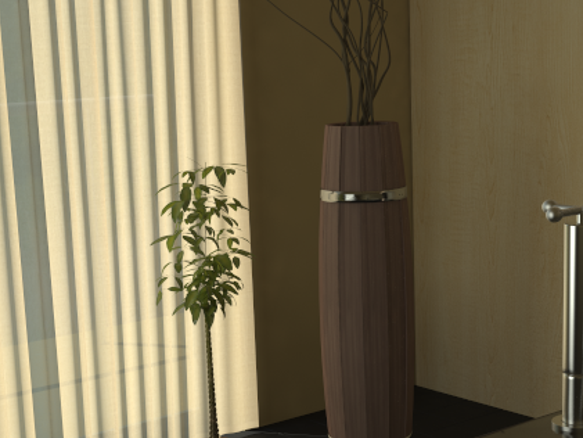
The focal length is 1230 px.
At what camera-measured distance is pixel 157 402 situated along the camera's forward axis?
3556 mm

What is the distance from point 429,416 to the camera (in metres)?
3.87

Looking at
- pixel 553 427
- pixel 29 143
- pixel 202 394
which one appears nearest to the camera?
pixel 553 427

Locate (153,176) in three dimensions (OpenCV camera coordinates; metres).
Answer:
(-0.39, -0.12, 3.47)

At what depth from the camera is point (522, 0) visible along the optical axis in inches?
145

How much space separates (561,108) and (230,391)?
4.23ft

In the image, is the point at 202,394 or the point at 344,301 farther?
the point at 202,394

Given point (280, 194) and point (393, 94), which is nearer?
point (280, 194)

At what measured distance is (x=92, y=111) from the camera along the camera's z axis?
131 inches

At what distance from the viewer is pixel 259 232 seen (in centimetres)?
377

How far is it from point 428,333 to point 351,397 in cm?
114

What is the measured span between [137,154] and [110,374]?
2.03 ft

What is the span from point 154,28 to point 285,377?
117 centimetres

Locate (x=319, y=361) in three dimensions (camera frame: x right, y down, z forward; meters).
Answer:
(0.09, 0.46, 3.96)

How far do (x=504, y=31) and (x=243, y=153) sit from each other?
87 centimetres

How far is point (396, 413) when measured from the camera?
10.1 ft

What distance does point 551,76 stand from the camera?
3.62m

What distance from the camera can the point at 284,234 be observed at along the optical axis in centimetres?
383

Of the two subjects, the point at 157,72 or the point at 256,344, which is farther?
the point at 256,344

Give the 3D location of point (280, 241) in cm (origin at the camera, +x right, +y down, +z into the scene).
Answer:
(-3, 7, 382)

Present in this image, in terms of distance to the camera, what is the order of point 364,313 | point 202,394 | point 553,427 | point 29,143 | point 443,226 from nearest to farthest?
point 553,427
point 364,313
point 29,143
point 202,394
point 443,226

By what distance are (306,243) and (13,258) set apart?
102 centimetres

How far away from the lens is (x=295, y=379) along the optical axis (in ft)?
12.8
